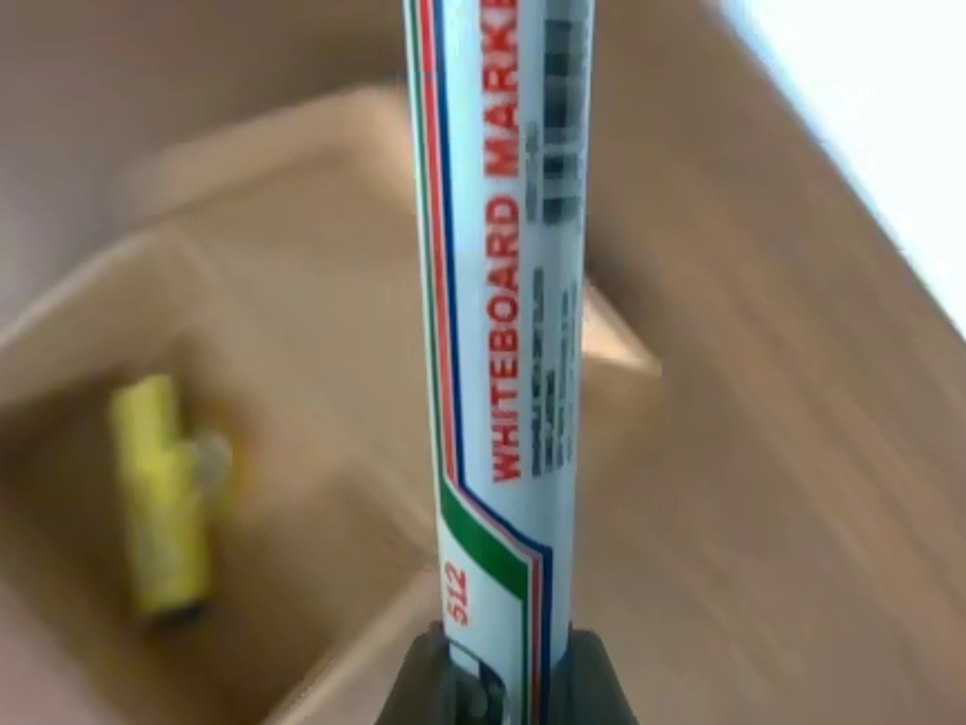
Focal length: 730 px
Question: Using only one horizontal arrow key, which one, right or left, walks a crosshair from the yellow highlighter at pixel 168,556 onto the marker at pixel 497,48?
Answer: right

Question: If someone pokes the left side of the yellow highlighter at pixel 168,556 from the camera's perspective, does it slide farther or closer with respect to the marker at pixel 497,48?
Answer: closer

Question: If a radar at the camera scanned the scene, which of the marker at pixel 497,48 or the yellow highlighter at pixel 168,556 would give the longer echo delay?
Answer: the yellow highlighter

